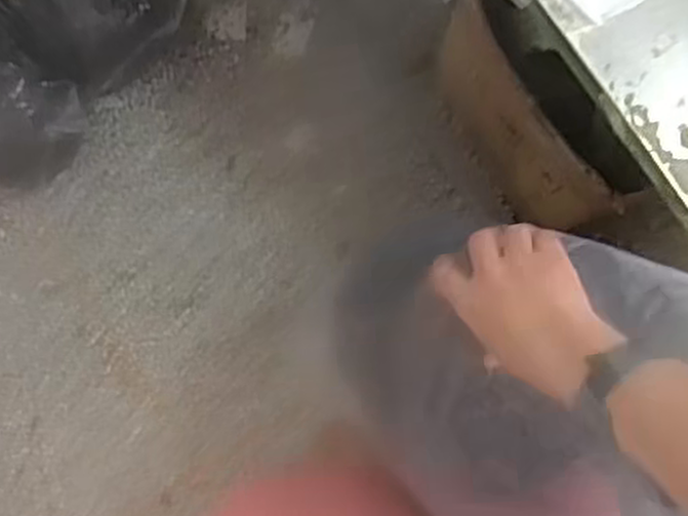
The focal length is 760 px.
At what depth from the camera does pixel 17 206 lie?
4.090ft

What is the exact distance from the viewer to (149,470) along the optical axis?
121.8 cm

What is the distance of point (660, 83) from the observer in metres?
0.628

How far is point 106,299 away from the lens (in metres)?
1.247

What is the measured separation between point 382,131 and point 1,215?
65.4 cm

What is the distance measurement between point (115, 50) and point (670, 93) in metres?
0.778

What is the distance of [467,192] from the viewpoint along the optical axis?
1247mm

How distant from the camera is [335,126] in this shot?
1283 mm

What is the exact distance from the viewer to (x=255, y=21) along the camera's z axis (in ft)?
4.242

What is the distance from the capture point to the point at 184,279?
1251 millimetres

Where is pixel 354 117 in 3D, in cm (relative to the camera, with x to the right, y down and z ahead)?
(0.7, -21.9, 127.6)

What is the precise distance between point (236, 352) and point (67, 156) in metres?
0.441

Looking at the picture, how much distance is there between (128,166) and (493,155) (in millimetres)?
580

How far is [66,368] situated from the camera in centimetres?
123.5

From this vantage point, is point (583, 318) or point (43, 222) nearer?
point (583, 318)

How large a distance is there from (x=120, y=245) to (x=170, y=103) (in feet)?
0.822

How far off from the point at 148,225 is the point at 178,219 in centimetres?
5.3

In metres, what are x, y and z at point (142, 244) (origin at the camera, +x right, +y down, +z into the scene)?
(-0.342, -0.024, 1.253)

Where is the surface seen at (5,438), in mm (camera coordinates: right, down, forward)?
(-587, 310, 1212)

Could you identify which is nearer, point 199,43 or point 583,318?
point 583,318
